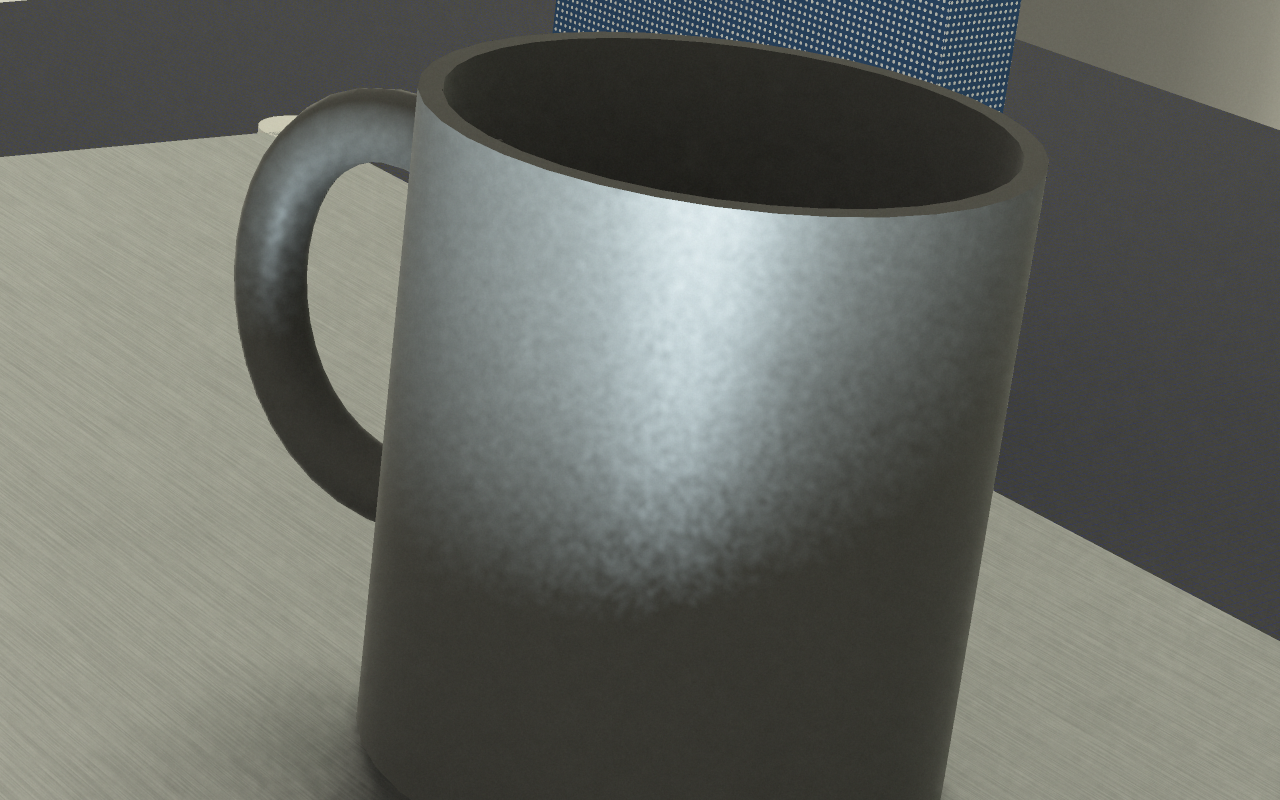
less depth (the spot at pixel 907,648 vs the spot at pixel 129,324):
spot at pixel 907,648
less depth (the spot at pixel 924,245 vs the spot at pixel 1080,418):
spot at pixel 924,245
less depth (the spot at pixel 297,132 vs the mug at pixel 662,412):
mug at pixel 662,412
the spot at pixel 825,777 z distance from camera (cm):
38.6
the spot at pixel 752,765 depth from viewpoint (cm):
38.1
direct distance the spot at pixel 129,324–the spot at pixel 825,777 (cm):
20.0
